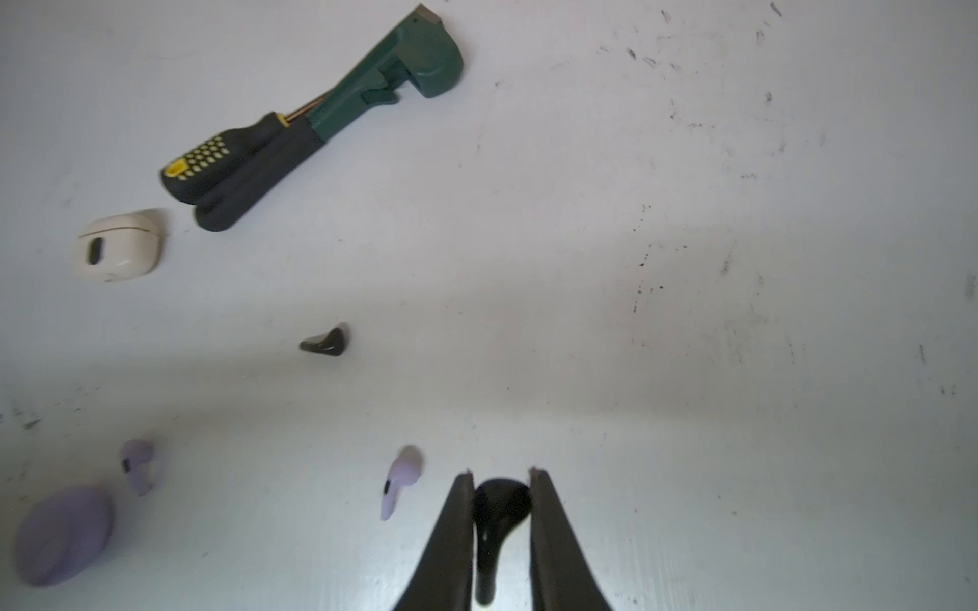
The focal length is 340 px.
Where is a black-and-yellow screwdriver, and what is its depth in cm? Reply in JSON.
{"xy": [227, 158], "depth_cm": 24.3}
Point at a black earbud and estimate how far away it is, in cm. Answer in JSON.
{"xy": [500, 507], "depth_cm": 9.1}
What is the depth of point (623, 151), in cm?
22.6
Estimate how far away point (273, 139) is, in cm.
25.1
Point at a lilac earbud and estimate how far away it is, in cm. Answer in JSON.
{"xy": [403, 476], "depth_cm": 18.9}
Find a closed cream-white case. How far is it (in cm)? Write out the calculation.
Position in the image: (118, 245)
Edges: (114, 216), (126, 279)
Apparent size = √((126 - 114)² + (279 - 216)²) = 64 px
Real size ≈ 4.3 cm
Depth = focal length · real size / apparent size = 340 · 4.3 / 64 = 22.8 cm
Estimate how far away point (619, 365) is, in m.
0.195
